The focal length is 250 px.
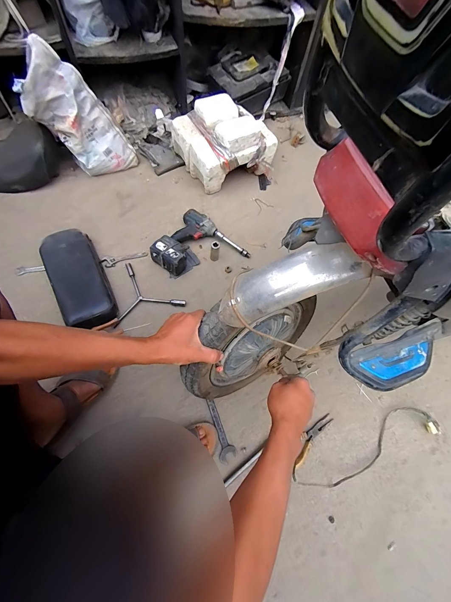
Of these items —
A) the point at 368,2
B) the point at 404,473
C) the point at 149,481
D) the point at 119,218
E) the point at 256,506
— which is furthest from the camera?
the point at 119,218

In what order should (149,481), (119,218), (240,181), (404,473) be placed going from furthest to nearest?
(240,181)
(119,218)
(404,473)
(149,481)

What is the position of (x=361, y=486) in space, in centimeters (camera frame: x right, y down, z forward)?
(34.3, 47.1, 63.5)

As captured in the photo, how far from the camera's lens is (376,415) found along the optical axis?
700 mm

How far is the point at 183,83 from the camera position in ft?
3.711

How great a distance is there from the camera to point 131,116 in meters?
1.060

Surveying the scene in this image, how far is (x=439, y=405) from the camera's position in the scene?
72.8 centimetres

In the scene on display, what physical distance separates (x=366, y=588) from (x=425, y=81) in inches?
34.24

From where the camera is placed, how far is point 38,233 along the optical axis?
84.2 centimetres

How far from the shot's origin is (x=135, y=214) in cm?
92.9

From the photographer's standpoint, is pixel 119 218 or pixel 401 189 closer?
pixel 401 189

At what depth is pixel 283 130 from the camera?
1.185 m

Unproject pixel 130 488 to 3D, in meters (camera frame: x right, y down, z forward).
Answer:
(-0.160, 0.316, 0.425)

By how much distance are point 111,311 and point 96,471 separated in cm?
40.3

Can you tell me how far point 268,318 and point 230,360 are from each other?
118 millimetres

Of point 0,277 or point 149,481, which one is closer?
point 149,481

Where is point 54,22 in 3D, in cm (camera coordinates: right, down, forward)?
(-54.6, -89.0, 82.6)

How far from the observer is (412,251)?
208 millimetres

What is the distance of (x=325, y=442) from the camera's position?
0.677 meters

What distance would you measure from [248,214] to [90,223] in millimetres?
561

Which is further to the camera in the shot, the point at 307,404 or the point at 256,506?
the point at 307,404

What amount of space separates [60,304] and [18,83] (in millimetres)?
629

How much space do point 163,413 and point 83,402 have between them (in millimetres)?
199
